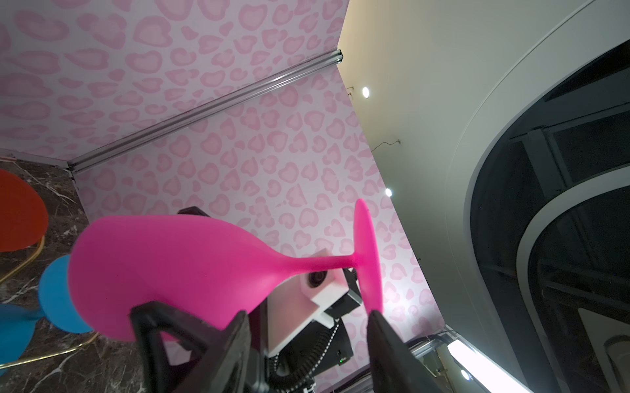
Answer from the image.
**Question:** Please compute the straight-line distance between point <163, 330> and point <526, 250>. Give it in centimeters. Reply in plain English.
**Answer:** Point <526, 250> lies at a distance from point <163, 330> of about 229.0 cm.

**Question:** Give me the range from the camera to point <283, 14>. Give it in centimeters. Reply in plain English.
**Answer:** Seen from the camera, point <283, 14> lies at a depth of 55.5 cm.

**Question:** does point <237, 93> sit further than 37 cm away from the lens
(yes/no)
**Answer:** Yes.

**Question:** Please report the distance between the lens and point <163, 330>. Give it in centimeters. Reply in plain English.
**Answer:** Point <163, 330> lies at roughly 12.5 cm from the camera.

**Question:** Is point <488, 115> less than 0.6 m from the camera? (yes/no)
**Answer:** No.

